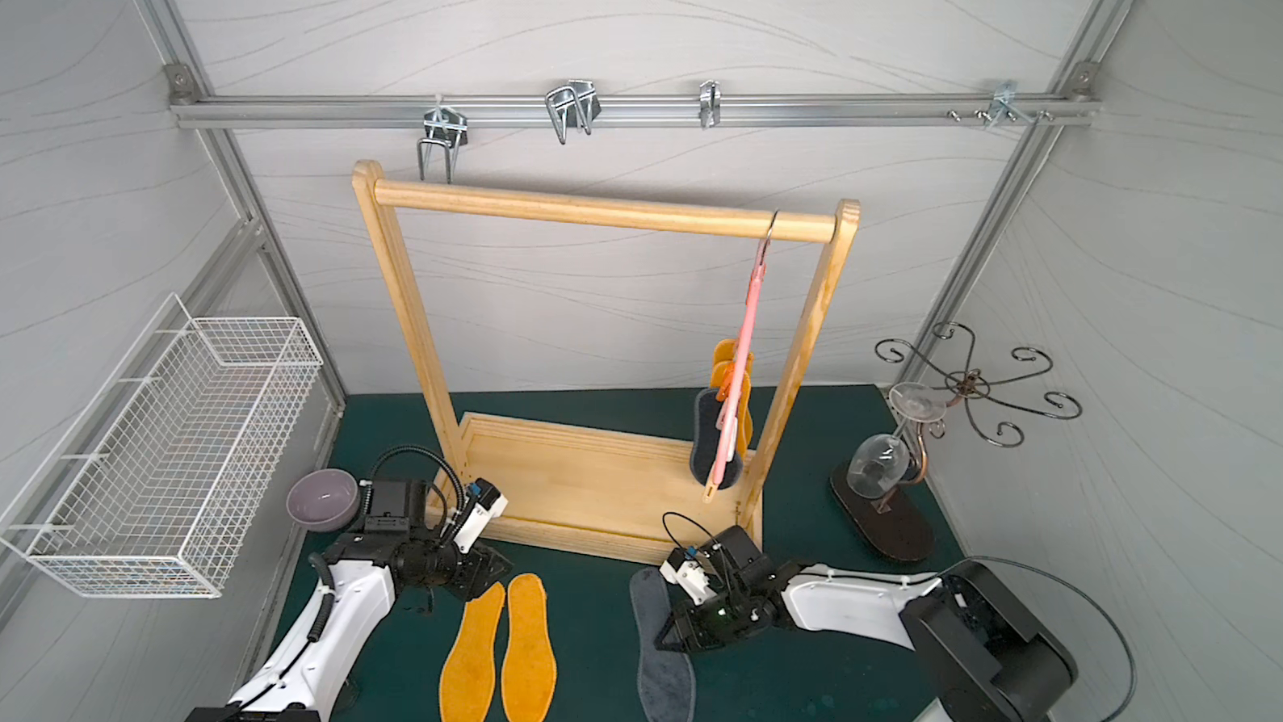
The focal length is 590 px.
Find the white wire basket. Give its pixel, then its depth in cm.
(202, 453), 72.6 cm
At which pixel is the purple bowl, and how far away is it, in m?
(320, 501), 1.025 m
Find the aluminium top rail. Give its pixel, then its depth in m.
(195, 103), 0.785 m
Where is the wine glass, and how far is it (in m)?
(878, 468), 0.870 m
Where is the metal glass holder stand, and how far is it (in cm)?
(899, 524), 102.6 cm
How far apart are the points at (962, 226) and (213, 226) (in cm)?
118.5
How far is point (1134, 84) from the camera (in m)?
0.75
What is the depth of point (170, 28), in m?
0.74
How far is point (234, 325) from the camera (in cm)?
78.0
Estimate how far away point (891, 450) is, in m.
0.82
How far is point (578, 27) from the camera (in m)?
0.77
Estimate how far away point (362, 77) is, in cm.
81.1
